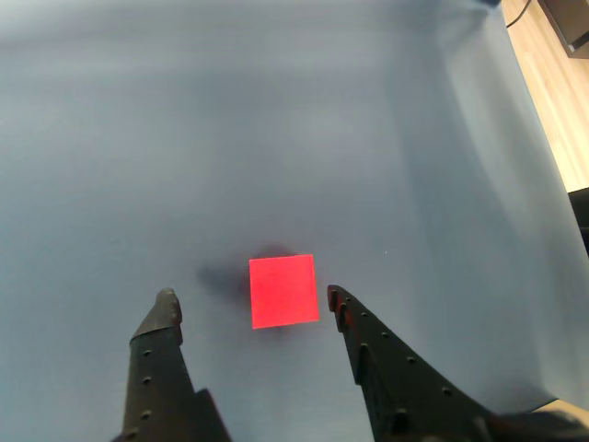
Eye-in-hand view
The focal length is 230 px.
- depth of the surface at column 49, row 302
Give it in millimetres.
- 139 mm
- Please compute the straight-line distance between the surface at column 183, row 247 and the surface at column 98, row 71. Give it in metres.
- 0.148 m
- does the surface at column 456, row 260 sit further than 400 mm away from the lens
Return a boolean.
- False
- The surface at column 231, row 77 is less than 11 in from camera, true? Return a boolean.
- True
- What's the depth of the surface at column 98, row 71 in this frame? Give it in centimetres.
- 16.6 cm
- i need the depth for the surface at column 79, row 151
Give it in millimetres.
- 156 mm
